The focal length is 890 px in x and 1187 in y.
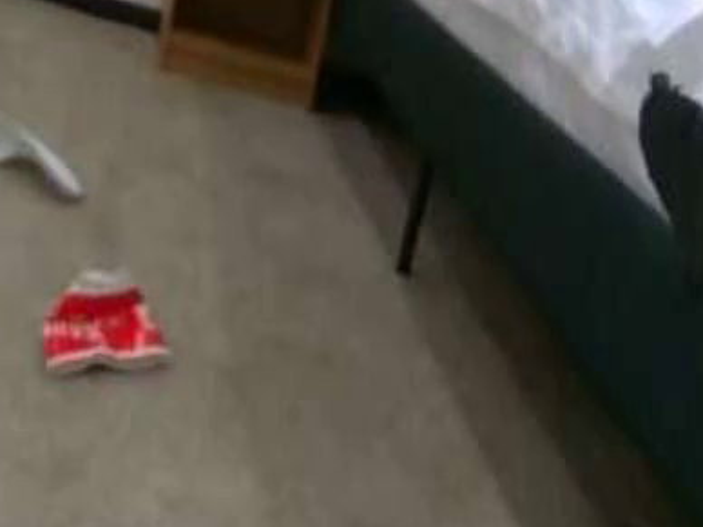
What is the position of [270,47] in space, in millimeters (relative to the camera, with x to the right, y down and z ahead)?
(-211, -416, 2226)

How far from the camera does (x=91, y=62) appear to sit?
6.547 feet

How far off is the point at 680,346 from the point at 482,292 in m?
0.713

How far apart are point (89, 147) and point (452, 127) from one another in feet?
2.185

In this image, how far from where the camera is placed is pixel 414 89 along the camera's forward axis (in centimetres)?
168.1

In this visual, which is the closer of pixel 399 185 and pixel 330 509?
pixel 330 509

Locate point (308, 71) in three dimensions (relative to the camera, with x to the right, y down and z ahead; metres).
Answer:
(-0.114, -0.370, 2.234)

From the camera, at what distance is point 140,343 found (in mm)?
1082

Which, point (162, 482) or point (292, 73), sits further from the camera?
point (292, 73)

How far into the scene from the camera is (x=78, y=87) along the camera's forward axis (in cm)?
183.3

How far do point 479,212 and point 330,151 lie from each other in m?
0.685

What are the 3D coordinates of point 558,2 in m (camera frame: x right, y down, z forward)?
(0.248, -0.241, 1.098)

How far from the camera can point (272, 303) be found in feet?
4.419

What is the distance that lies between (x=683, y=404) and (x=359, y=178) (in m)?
1.078

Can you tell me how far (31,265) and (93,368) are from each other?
0.701 ft

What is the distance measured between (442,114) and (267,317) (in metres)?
0.434

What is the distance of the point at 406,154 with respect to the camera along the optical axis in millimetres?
2152

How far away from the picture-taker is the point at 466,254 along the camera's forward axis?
1756 millimetres

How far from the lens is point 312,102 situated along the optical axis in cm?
224.8

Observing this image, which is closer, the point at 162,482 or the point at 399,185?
the point at 162,482

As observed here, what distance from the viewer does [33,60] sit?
6.211 feet
